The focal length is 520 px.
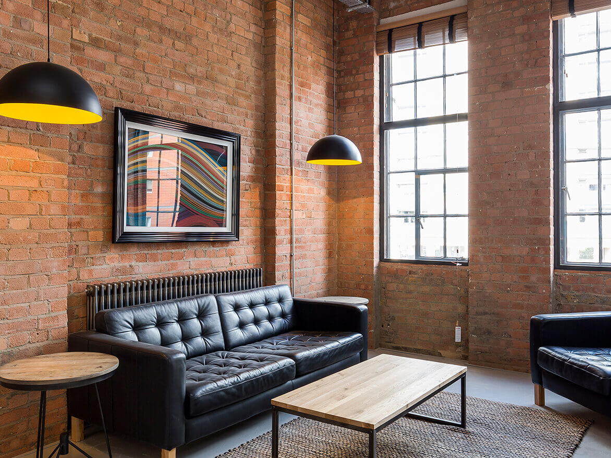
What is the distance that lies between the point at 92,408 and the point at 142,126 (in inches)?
75.2

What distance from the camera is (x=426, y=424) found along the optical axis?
11.1 feet

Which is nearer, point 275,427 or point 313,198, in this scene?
point 275,427

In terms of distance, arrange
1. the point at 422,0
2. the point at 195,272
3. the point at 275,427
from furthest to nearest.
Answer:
the point at 422,0, the point at 195,272, the point at 275,427

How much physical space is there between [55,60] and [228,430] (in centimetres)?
252

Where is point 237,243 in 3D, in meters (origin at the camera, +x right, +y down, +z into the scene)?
(-0.60, 0.13, 4.67)

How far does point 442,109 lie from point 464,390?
3078 millimetres

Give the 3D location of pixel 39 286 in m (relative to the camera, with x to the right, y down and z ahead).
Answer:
(-1.54, 0.33, 3.06)

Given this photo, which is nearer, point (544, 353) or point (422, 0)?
point (544, 353)

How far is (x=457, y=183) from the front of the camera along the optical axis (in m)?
5.25

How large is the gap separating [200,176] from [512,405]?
2942 mm

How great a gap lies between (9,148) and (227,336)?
1892mm

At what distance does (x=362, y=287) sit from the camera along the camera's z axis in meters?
5.61

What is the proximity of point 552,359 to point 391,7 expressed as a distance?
3.94m

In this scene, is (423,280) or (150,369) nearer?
(150,369)

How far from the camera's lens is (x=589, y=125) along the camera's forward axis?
4.57 m

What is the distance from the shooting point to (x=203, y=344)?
367cm

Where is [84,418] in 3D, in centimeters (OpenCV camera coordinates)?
(-131, 112, 311)

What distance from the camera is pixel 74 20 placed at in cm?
337

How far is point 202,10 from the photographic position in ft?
14.0

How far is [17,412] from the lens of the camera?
296 centimetres

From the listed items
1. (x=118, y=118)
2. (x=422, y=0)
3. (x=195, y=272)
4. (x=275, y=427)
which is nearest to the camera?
(x=275, y=427)

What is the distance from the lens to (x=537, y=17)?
15.1ft
